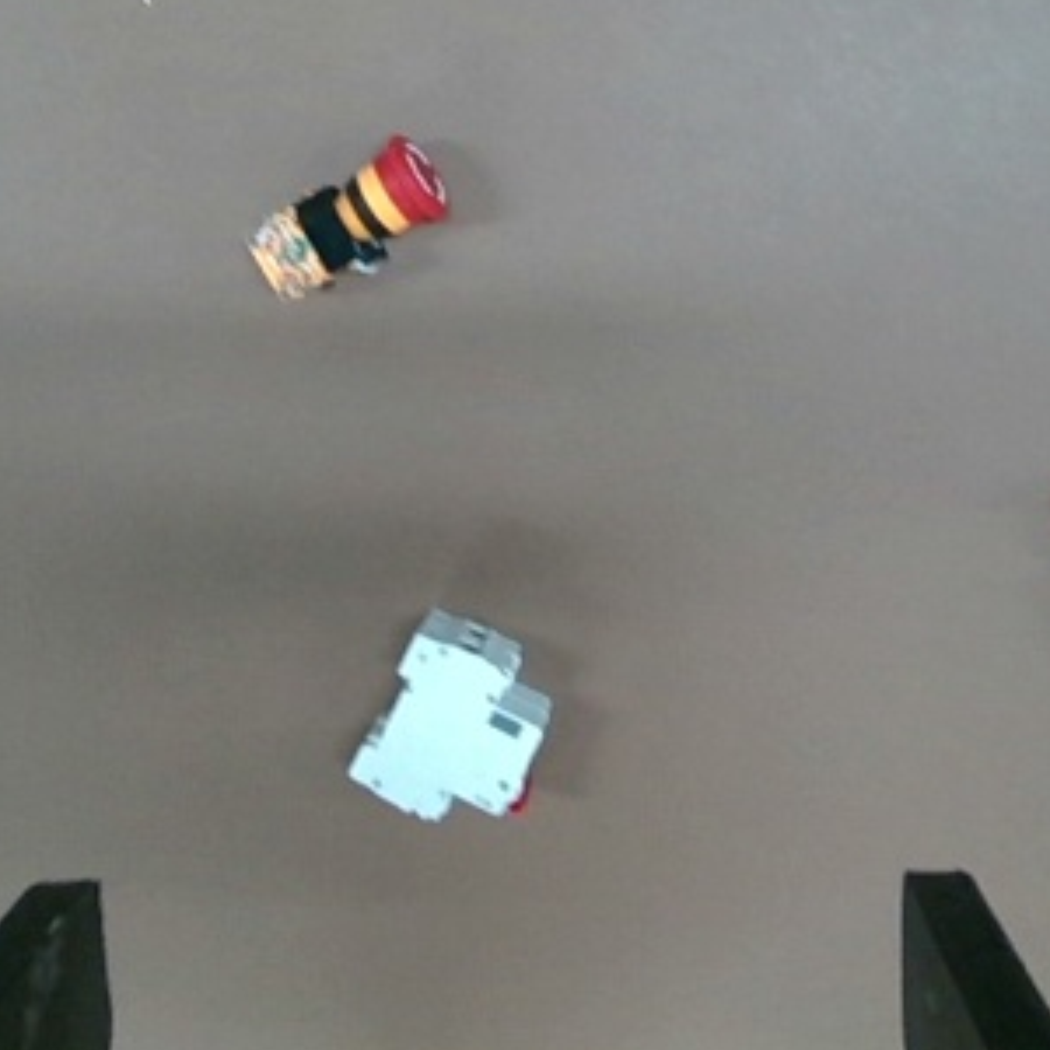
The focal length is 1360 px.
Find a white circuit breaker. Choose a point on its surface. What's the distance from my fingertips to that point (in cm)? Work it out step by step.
Where the fingertips would meet: pixel (503, 901), depth ~ 16.4 cm
White circuit breaker: pixel (463, 726), depth ~ 56.9 cm
Ahead = object depth - fingertip depth = 56.9 - 16.4 = 40.5 cm
Right of the fingertips ~ -4.3 cm
Down from the fingertips ~ 7.4 cm
Distance = sqrt(ahead**2 + right**2 + down**2) = sqrt(40.5**2 + (-4.3)**2 + 7.4**2) = 41.4 cm
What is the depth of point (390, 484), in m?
0.587
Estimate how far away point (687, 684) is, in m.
0.591
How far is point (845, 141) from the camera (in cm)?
54.4
